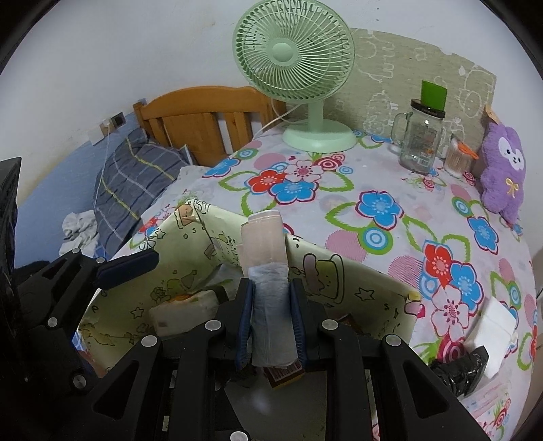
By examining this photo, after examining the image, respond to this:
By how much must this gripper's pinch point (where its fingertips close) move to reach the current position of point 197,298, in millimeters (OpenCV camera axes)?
(-51, 9, 5)

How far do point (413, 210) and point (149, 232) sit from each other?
1.387ft

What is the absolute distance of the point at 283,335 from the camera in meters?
0.10

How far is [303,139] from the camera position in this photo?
16.08 inches

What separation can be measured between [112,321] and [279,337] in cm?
13.9

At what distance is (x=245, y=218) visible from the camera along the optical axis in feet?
0.50

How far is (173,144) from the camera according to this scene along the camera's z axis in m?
0.93

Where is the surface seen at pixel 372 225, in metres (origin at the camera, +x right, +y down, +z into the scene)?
(0.139, -0.009, 0.259)

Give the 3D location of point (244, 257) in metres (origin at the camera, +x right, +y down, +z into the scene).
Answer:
(-0.016, 0.016, 0.133)

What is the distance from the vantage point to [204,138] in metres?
0.79

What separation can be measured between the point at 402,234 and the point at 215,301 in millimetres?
245

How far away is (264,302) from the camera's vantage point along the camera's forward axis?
0.362 ft

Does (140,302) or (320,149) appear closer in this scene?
(140,302)

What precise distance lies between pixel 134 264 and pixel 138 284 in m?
0.03

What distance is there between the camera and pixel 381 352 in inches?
2.44

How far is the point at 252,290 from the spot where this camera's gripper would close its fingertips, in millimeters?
19

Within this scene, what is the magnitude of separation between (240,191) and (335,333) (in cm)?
29.7

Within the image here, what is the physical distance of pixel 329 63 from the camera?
23.1cm

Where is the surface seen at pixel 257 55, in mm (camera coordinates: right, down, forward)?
(-21, -297, 257)

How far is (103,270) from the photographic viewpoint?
0.10 meters

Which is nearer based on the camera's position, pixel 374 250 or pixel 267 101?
pixel 374 250

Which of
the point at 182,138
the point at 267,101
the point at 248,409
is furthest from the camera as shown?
the point at 182,138

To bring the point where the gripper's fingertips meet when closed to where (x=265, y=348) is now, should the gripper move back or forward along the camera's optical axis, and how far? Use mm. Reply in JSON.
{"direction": "back", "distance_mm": 29}

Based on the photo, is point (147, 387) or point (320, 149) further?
point (320, 149)

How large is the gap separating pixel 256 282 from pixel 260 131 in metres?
0.63

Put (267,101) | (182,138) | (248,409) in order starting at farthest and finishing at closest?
(182,138) > (267,101) > (248,409)

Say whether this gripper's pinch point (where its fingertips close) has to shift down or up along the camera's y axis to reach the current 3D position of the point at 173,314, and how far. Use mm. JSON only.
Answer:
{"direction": "down", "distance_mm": 22}
